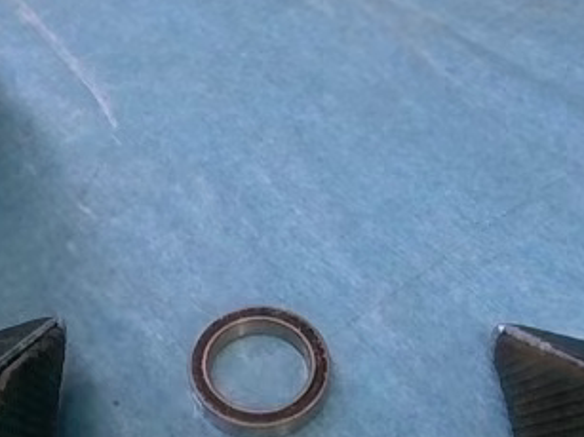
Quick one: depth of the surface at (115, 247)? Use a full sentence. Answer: The depth of the surface at (115, 247) is 129 mm.
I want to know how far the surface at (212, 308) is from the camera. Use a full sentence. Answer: The photo places the surface at (212, 308) at a depth of 120 mm.
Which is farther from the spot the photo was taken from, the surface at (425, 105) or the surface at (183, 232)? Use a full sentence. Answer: Out of the surface at (425, 105) and the surface at (183, 232), the one further from the camera is the surface at (425, 105).
